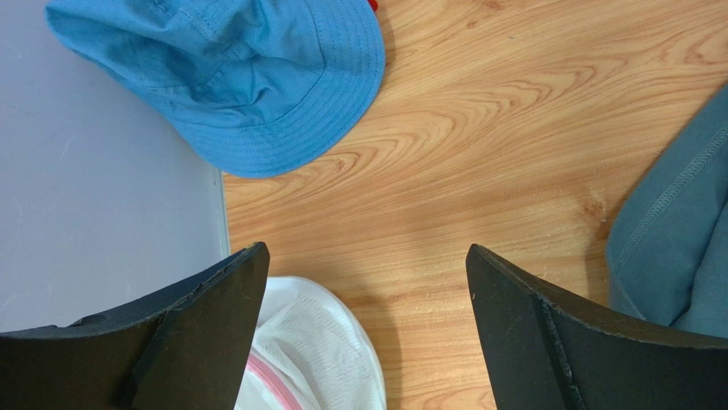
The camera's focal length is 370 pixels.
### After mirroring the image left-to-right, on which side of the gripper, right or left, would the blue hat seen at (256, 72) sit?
right

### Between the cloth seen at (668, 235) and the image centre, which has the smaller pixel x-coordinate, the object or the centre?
the centre

